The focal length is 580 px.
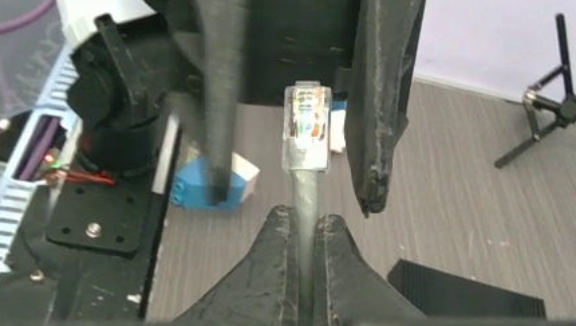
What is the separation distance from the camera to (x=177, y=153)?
0.542 m

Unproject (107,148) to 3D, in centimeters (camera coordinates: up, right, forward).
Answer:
(1.2, -14.2, 46.8)

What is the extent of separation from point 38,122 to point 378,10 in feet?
1.440

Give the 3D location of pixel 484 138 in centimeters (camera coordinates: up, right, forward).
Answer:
(2.9, 23.9, 68.9)

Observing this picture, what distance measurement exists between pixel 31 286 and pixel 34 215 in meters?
0.063

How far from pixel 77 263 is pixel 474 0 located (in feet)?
1.864

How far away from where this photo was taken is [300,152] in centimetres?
14.2

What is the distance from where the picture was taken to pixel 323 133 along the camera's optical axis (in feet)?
0.472

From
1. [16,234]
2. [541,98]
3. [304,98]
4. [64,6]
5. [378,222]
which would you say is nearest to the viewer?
[304,98]

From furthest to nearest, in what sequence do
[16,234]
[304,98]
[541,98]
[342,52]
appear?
[541,98]
[16,234]
[342,52]
[304,98]

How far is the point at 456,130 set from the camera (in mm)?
686

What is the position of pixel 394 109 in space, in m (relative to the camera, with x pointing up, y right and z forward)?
(0.014, 0.028, 0.150)

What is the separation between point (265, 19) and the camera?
186 mm

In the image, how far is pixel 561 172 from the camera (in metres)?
0.686

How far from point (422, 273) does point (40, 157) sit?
33.8 cm

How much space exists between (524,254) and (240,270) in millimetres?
535

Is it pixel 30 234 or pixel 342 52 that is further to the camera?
pixel 30 234

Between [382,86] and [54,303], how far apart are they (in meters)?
0.345

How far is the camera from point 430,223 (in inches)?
22.36

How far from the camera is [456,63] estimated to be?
31.60 inches

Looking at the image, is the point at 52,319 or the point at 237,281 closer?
the point at 237,281

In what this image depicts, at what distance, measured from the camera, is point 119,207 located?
476mm

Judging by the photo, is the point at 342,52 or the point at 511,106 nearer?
the point at 342,52
